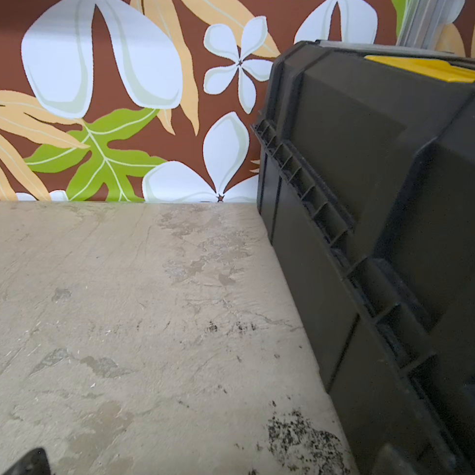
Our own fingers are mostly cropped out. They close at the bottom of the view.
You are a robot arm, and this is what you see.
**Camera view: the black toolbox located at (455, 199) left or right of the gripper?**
Right

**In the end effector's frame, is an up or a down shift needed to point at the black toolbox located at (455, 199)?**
Up

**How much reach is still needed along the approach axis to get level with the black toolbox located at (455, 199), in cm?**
6.3 centimetres

